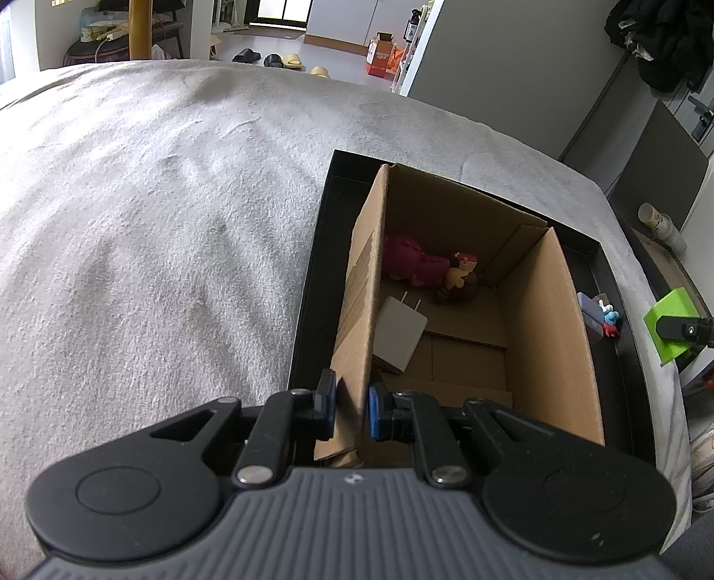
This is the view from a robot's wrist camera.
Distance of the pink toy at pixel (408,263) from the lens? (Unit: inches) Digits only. 10.4
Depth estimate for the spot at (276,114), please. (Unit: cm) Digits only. 46.3
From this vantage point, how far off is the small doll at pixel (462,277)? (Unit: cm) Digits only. 27.4
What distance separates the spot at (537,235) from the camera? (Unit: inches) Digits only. 10.0
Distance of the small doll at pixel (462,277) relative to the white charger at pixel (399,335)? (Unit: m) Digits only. 0.083
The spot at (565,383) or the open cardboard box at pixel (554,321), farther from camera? open cardboard box at pixel (554,321)
